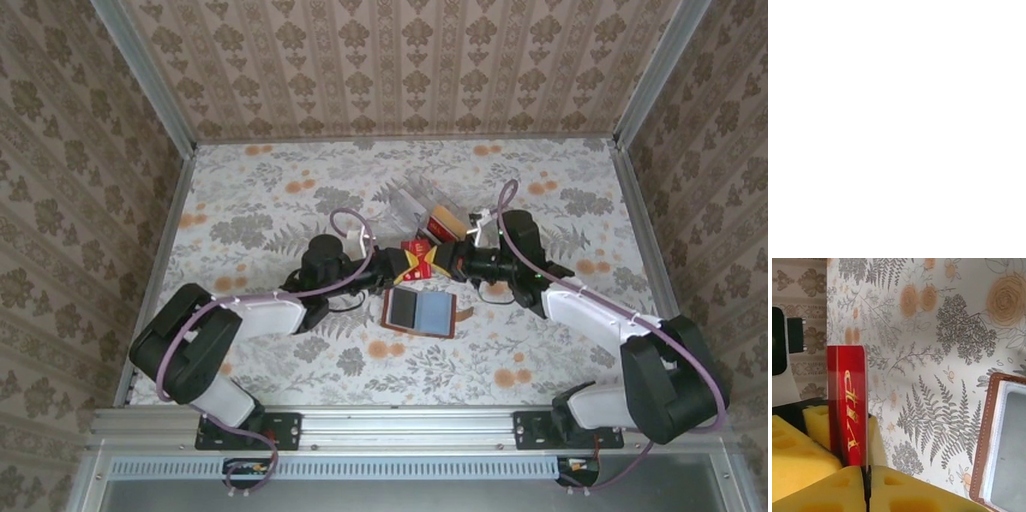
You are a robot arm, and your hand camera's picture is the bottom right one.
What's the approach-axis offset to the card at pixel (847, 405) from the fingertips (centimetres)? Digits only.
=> 1.0
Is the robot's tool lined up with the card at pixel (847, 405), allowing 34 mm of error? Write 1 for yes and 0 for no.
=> 1
